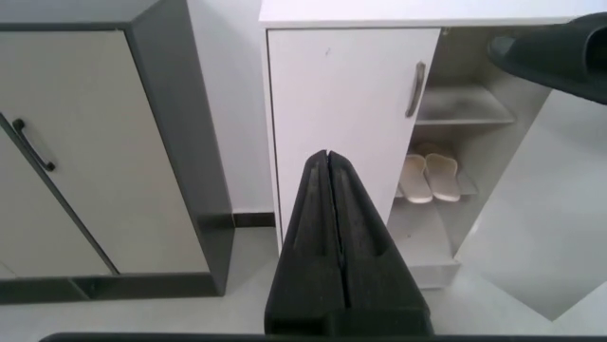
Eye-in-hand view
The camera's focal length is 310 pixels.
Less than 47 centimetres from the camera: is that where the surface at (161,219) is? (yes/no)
No
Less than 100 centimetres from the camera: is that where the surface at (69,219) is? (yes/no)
Yes
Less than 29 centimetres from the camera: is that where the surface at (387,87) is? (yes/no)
No
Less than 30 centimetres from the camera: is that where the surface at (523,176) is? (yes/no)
No
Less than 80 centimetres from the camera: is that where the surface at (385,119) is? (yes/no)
Yes
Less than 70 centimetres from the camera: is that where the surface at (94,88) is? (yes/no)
Yes
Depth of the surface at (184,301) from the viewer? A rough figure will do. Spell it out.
Ninety-three centimetres
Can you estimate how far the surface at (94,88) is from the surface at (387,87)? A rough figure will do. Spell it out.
Forty-six centimetres
